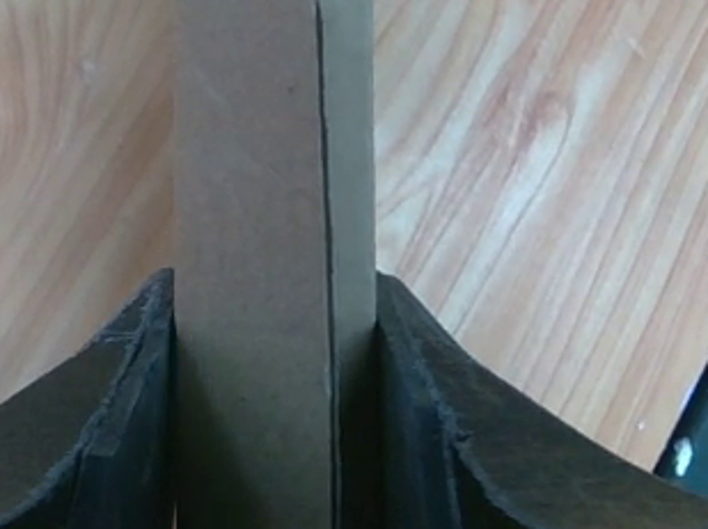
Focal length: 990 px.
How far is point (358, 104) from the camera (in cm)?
11.4
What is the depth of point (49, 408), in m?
0.093
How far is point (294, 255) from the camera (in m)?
0.110
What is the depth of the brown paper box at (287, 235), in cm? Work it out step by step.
Real size ≈ 2.3 cm
Endpoints: (178, 237), (372, 235)
Size in pixels = √((372 − 178)² + (237 − 235)²) = 194 px
Distance from the camera = focal length × real size ÷ size in pixels = 990 × 2.3 ÷ 194 = 11.7 cm
